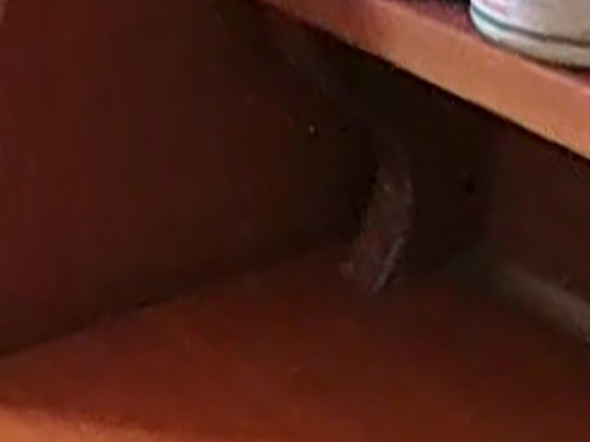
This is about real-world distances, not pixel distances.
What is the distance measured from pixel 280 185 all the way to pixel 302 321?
13.2 centimetres

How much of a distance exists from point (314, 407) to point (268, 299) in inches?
3.54

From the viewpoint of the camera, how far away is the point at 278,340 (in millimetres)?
780

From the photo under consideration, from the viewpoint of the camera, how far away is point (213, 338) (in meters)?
0.746

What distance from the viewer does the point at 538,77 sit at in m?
0.481

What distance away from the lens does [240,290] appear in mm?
731

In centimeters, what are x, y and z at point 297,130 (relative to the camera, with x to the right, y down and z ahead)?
(0.1, -4.0, 62.9)

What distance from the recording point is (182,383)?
767 mm

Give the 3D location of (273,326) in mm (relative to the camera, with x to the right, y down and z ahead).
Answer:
(-11, 57, 772)

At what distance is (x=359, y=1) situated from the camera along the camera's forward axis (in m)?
0.570

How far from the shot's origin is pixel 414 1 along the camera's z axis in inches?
22.28

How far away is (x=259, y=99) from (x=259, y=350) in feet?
0.752

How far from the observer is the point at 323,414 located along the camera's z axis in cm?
80.7

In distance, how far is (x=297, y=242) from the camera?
2.383ft

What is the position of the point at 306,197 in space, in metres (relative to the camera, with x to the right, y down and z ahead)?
(0.006, -0.011, 0.687)
